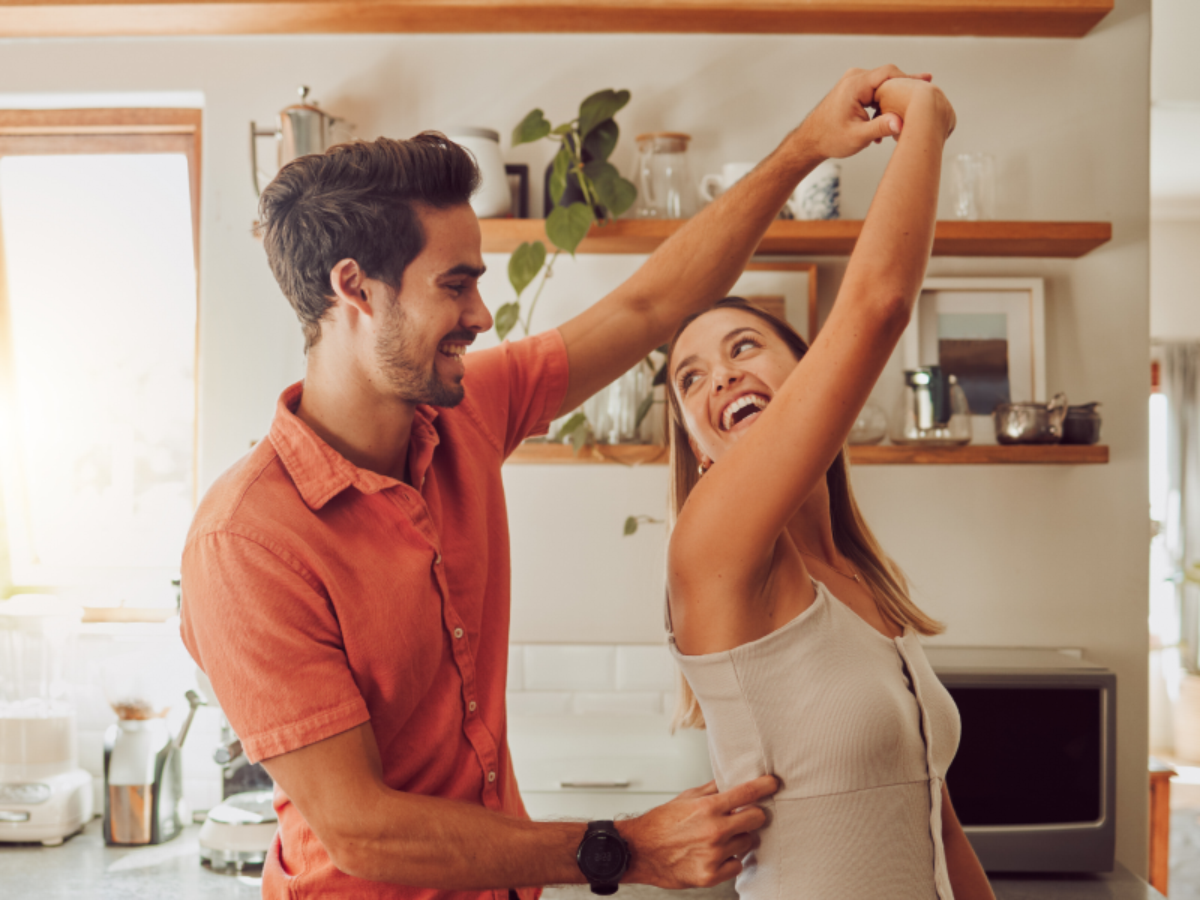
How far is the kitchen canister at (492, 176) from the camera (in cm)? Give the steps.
Edge pixels: (469, 126), (500, 216)
True size ≈ 21.4 cm
Size in the image = √((500 − 469)² + (216 − 126)²) = 95 px
Focal length ≈ 920 px
Depth = focal length × true size ÷ size in the image = 920 × 21.4 ÷ 95 = 207.2 cm
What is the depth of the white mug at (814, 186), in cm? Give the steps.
Edge pixels: (823, 161), (823, 219)
True size ≈ 13.2 cm
Size in the image = 219 − 161 = 58 px
Depth = focal length × true size ÷ size in the image = 920 × 13.2 ÷ 58 = 209.4 cm
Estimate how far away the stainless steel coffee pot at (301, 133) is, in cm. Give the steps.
Edge pixels: (253, 185), (352, 124)
True size ≈ 26.1 cm
Size in the image = √((352 − 253)² + (185 − 124)²) = 116 px
Depth = focal length × true size ÷ size in the image = 920 × 26.1 ÷ 116 = 207.0 cm
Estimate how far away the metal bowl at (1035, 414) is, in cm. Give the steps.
Edge pixels: (994, 424), (1066, 413)
True size ≈ 16.0 cm
Size in the image = √((1066 − 994)² + (424 − 413)²) = 73 px
Depth = focal length × true size ÷ size in the image = 920 × 16.0 ÷ 73 = 201.6 cm
